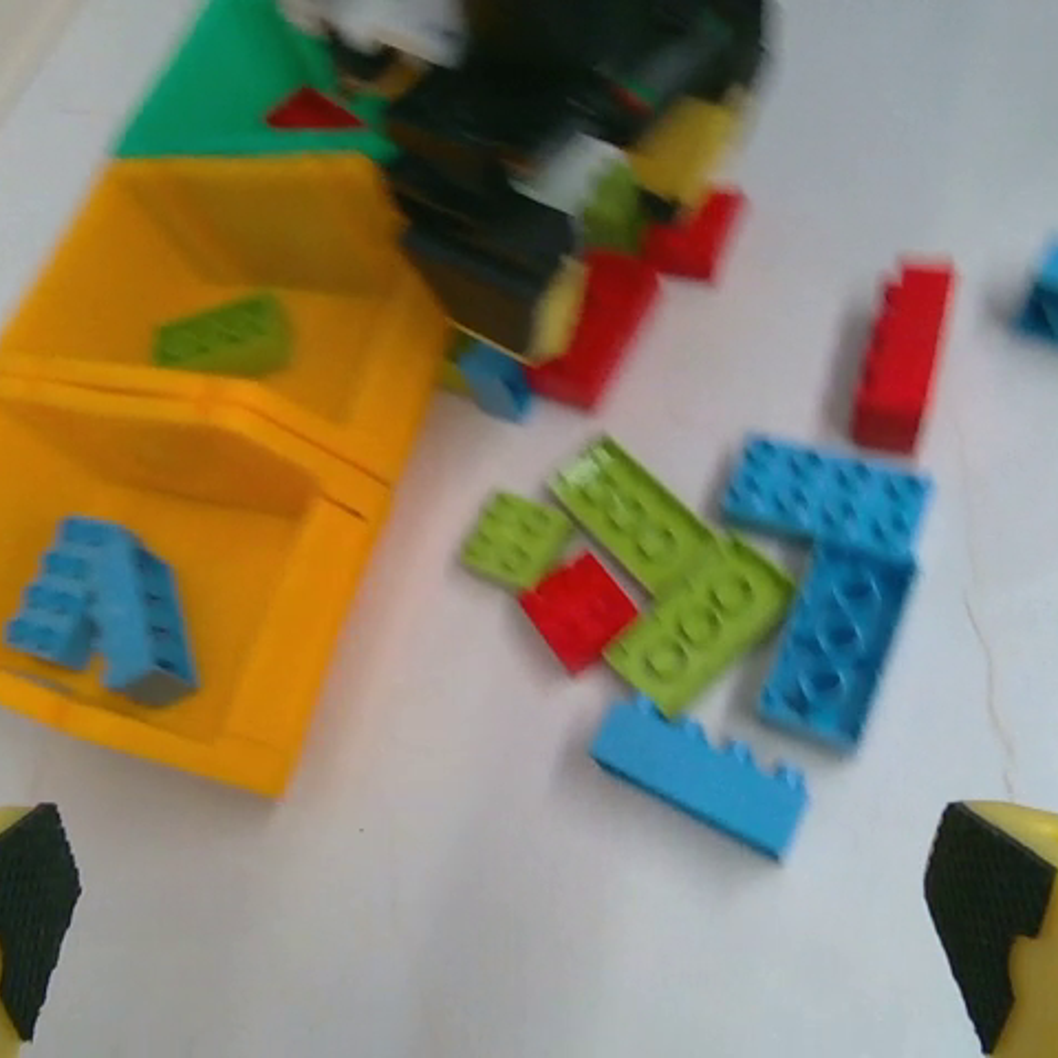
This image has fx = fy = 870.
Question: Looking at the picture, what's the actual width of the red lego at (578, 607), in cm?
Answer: 3.0 cm

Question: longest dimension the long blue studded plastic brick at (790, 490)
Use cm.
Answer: 6.1 cm

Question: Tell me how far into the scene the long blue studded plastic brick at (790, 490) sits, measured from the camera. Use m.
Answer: 0.295 m

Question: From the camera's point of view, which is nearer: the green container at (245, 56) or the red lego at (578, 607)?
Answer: The red lego

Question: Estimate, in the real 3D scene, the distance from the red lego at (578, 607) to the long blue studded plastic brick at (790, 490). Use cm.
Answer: 8.2 cm

